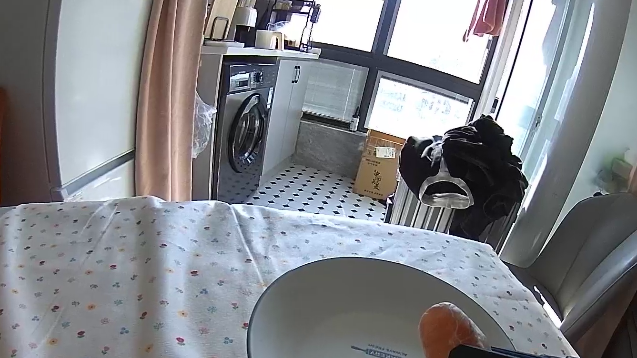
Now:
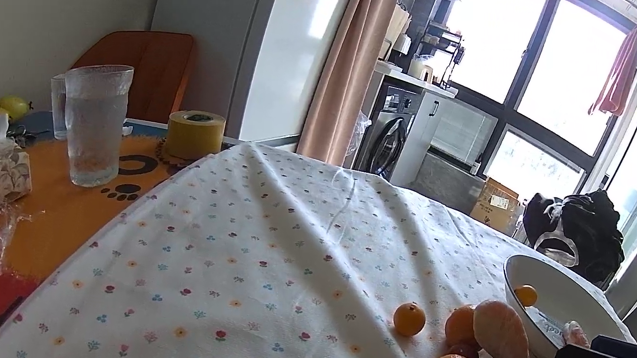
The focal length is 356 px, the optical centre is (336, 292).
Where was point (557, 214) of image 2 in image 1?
[437, 154]
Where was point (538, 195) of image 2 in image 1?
[411, 139]
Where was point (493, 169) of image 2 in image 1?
[373, 120]
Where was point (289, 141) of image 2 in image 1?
[124, 160]
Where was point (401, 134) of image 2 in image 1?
[261, 110]
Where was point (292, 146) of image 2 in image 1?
[130, 164]
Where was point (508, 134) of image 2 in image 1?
[382, 81]
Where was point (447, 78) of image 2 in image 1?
[307, 40]
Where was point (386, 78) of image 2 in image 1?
[226, 58]
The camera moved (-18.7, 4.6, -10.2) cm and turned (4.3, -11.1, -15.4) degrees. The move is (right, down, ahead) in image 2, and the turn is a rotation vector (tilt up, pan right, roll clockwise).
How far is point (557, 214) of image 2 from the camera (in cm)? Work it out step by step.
Same point in image 1: (437, 154)
Lens distortion: too large to triangulate
Estimated depth ≈ 110.3 cm
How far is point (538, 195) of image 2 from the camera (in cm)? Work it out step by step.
Same point in image 1: (411, 139)
Lens distortion: too large to triangulate
Estimated depth ≈ 113.6 cm
